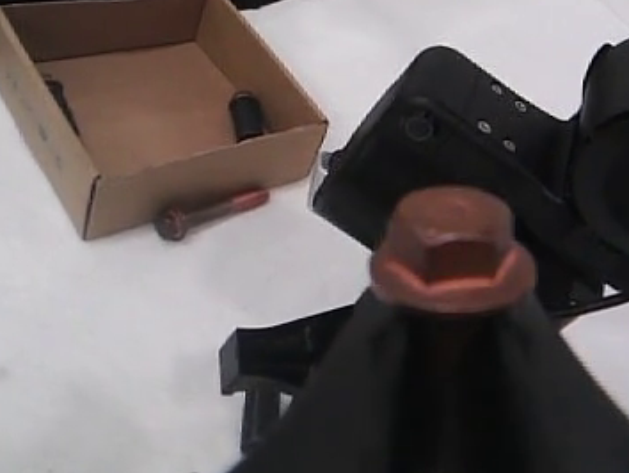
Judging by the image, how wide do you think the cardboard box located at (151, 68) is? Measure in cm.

16cm

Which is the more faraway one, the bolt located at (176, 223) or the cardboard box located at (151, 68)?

The cardboard box, by depth.

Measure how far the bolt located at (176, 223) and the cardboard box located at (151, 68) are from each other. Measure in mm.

Estimated: 152mm.

